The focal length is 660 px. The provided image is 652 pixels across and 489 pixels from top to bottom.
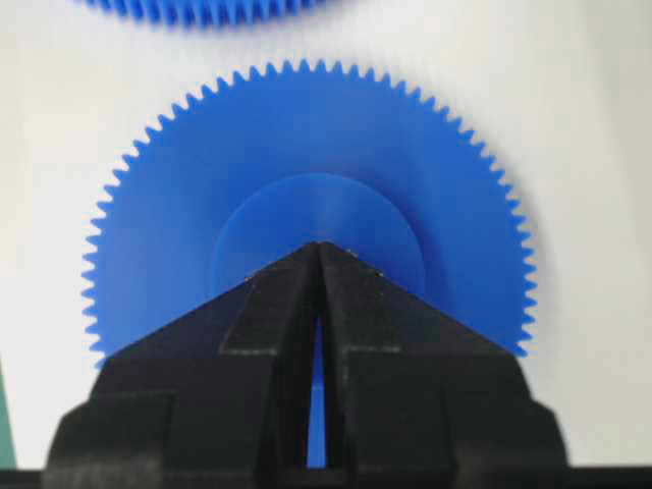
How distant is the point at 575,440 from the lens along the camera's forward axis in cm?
18.1

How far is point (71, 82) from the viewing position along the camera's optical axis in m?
0.18

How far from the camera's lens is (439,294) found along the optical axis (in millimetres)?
169

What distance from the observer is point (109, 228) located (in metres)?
0.17

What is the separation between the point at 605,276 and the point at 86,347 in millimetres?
142

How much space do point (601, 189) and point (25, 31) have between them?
161 millimetres

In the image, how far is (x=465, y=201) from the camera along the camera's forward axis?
0.17m

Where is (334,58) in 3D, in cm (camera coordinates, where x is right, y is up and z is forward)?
(0.3, 5.3, 17.9)

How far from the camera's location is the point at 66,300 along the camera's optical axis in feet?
0.58

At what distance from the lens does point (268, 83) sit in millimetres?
163

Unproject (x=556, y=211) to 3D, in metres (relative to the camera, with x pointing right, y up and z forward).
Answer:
(0.064, 0.012, 0.180)

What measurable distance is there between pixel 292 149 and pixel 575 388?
0.10m

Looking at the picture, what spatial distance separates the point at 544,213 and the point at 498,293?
2.8 centimetres

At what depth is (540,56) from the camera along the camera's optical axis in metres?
0.18

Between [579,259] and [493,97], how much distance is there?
0.05m

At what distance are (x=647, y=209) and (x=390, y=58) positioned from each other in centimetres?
8.1

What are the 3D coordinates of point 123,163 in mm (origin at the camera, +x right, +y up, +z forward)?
(-53, 24, 177)

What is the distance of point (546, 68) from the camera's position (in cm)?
18.0
